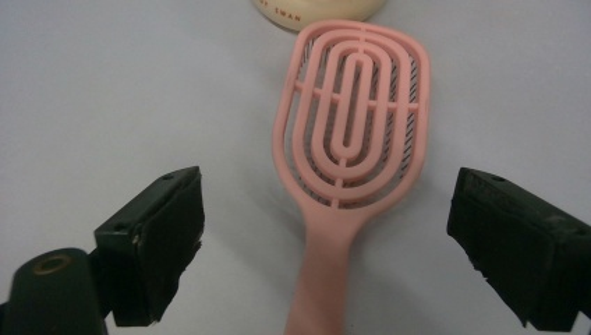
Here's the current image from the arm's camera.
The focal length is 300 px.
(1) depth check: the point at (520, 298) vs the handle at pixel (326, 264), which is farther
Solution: the handle at pixel (326, 264)
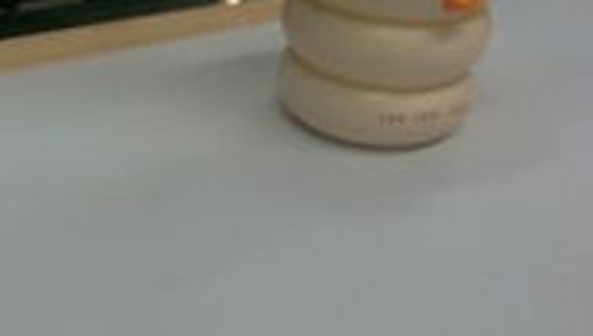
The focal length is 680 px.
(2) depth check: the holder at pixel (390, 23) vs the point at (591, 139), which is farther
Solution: the point at (591, 139)
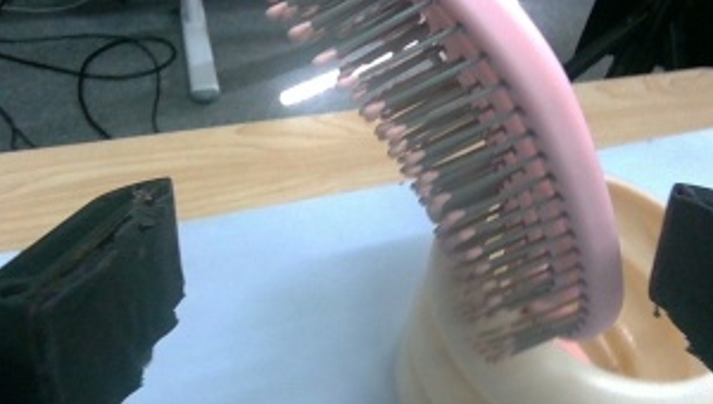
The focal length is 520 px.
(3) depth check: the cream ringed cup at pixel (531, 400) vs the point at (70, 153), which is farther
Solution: the point at (70, 153)
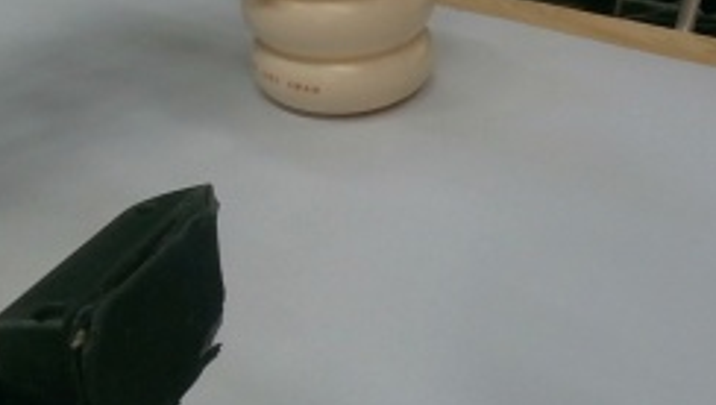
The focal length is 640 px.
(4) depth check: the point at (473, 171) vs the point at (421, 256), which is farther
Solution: the point at (473, 171)
